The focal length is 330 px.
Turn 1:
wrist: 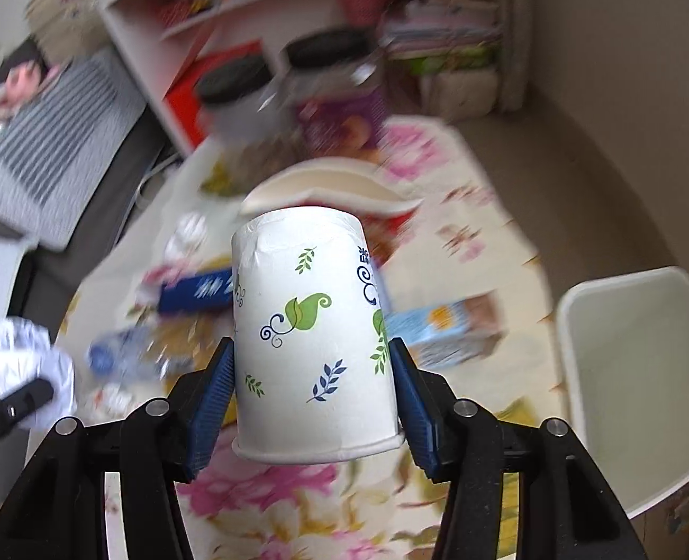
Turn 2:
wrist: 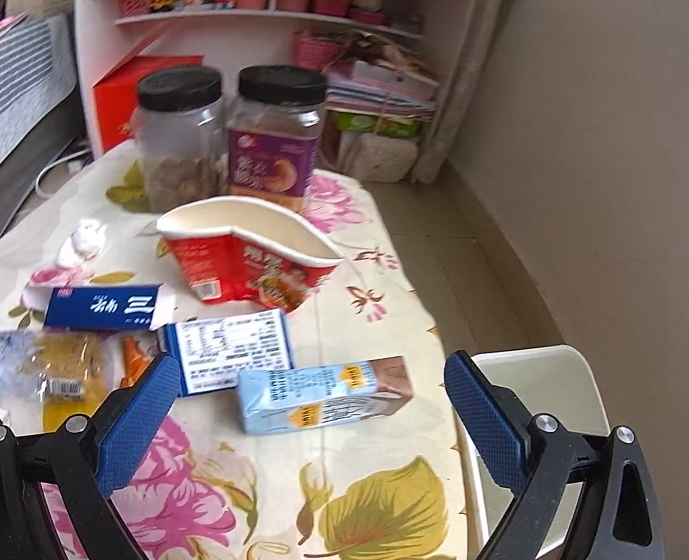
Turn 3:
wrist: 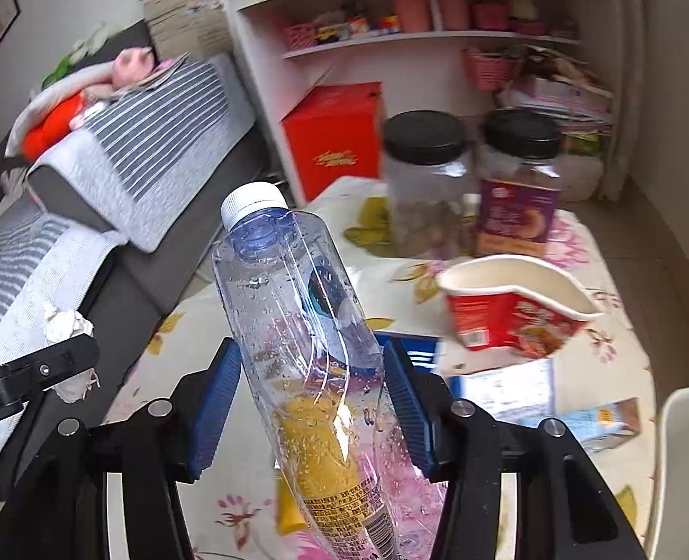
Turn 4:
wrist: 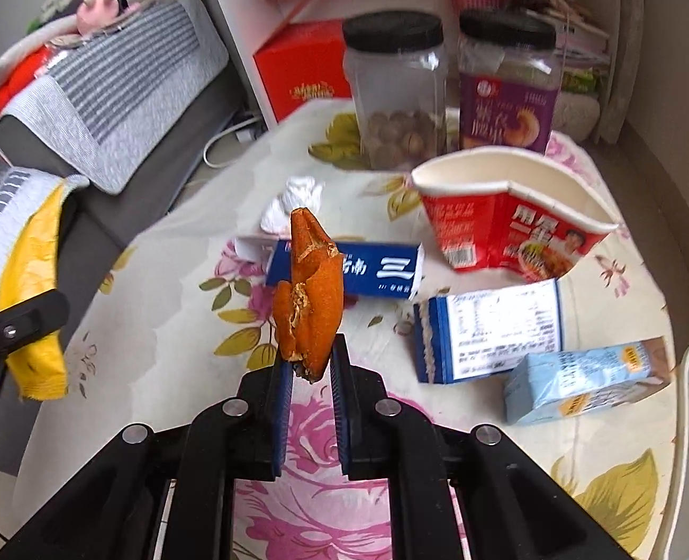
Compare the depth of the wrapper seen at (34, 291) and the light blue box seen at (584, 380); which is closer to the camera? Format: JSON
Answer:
{"estimate": "wrapper"}
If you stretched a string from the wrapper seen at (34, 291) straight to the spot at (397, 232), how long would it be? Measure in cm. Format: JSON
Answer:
{"estimate_cm": 28.0}
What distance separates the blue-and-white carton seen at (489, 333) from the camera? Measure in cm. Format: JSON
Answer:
{"estimate_cm": 19.6}
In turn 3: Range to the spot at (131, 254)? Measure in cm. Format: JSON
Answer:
{"estimate_cm": 60.8}
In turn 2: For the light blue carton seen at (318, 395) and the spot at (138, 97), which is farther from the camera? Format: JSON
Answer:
{"estimate": "spot at (138, 97)"}
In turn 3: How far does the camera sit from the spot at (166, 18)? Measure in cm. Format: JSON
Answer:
{"estimate_cm": 64.1}
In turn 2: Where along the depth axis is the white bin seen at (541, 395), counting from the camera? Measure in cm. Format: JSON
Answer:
{"estimate_cm": 38.1}
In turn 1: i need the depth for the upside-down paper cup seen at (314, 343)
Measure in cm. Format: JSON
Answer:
{"estimate_cm": 9.8}
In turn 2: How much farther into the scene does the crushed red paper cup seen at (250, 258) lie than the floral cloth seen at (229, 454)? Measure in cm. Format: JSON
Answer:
{"estimate_cm": 5.4}
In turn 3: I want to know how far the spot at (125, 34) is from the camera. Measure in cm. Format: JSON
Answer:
{"estimate_cm": 70.8}
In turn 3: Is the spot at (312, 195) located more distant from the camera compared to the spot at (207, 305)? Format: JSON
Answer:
{"estimate": true}
